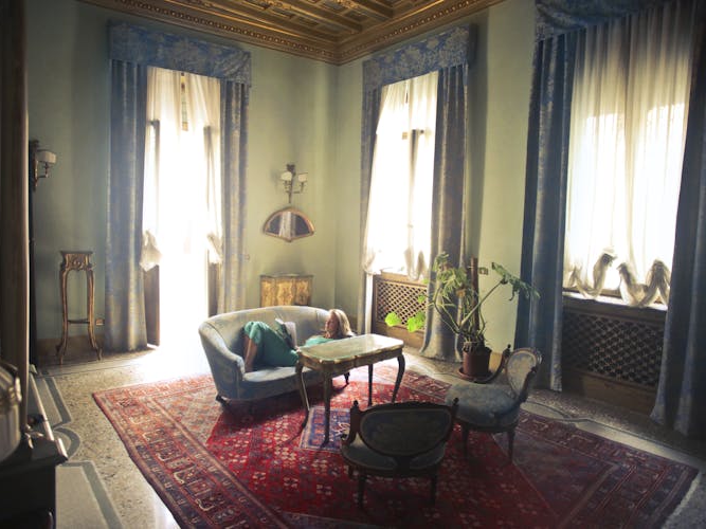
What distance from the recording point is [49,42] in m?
5.59

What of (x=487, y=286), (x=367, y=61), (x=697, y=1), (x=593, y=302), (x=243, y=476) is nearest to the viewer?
(x=243, y=476)

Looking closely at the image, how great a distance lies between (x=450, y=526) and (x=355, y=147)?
5.94 m

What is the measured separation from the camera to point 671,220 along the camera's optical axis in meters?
4.40

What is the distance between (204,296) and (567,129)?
507 cm

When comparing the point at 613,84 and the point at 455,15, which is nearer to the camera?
the point at 613,84

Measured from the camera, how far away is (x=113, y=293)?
6.08 metres

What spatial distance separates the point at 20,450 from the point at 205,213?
5224mm

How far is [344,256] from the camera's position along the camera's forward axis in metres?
8.03

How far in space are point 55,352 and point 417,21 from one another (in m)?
6.21

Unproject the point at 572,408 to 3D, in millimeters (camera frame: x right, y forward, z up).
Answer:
(2071, 4675, -1367)

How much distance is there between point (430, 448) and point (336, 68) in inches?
266

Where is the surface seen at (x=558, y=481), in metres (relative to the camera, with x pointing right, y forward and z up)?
(1.40, 3.38, -1.49)

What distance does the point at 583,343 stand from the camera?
5034 mm

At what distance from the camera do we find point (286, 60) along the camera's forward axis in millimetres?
7519

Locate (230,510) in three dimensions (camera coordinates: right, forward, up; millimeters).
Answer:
(-735, 2904, -1472)

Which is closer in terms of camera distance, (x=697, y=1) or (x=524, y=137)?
(x=697, y=1)

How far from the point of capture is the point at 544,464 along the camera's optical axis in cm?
361

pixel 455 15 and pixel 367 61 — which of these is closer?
pixel 455 15

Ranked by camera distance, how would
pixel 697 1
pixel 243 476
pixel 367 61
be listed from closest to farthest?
pixel 243 476 → pixel 697 1 → pixel 367 61

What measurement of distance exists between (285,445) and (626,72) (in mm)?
4522

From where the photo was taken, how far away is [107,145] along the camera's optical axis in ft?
19.8

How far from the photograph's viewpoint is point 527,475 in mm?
3440
